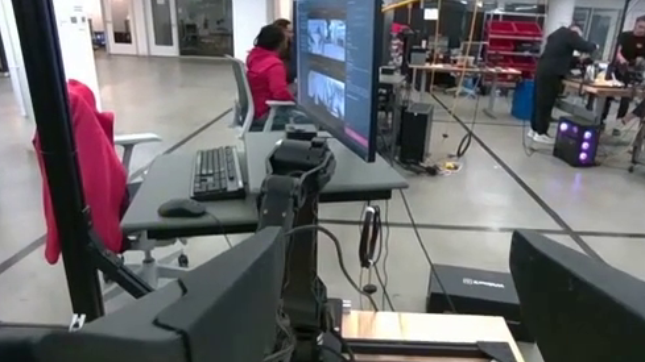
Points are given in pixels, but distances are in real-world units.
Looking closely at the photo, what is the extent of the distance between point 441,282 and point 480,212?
1.506 meters

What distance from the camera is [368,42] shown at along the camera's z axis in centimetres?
95.0

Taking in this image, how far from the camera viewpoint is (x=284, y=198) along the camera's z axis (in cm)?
53.2

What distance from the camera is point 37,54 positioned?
59.0cm

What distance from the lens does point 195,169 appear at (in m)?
1.455

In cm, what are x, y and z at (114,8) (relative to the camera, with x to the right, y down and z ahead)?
(-267.0, -222.8, 566.4)

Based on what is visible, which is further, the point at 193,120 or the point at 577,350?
the point at 193,120

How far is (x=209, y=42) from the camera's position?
5.870m

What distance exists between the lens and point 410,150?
440.5 centimetres

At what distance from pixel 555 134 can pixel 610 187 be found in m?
1.263

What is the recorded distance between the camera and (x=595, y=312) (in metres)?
0.070

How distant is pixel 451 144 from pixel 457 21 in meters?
1.755

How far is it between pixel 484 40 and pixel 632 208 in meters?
2.976

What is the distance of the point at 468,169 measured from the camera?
4413 mm

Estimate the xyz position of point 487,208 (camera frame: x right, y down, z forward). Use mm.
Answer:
(1403, 236, 3533)

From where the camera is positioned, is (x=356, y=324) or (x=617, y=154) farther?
(x=617, y=154)

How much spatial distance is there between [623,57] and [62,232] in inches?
225.64

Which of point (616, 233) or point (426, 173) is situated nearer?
point (616, 233)

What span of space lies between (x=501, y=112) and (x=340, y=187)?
5.708m

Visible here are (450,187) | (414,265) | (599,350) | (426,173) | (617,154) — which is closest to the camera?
(599,350)

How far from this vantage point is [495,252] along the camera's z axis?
9.462 feet

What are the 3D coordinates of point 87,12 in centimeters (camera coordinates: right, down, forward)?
(-216.3, -156.5, 408.9)

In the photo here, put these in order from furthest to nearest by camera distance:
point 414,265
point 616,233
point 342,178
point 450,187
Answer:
point 450,187
point 616,233
point 414,265
point 342,178
